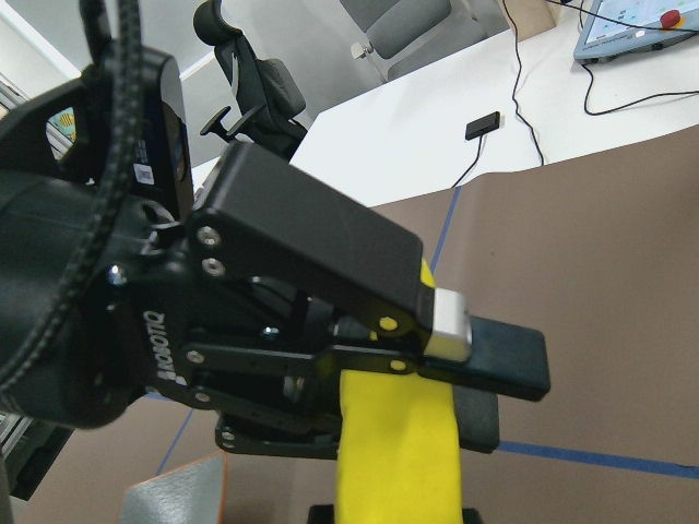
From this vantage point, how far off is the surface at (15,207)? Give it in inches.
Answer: about 5.2 inches
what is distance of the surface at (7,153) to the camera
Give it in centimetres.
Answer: about 15.0 centimetres
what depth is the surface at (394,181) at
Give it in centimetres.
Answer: about 113.6 centimetres
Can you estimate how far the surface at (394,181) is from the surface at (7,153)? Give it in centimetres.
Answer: about 101.7 centimetres
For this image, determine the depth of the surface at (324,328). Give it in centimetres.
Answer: about 14.0 centimetres
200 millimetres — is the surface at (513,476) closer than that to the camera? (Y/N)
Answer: N
